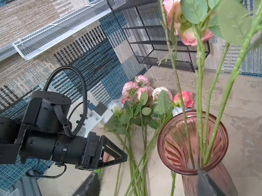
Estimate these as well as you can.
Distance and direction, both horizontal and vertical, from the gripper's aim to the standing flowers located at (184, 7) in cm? 4.6 cm to the right and 8.5 cm up should do it.
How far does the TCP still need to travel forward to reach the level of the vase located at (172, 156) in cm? Looks like 11.5 cm.
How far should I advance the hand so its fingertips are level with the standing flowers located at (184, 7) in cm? Approximately 15.2 cm.
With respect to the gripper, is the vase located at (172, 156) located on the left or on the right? I'd say right.
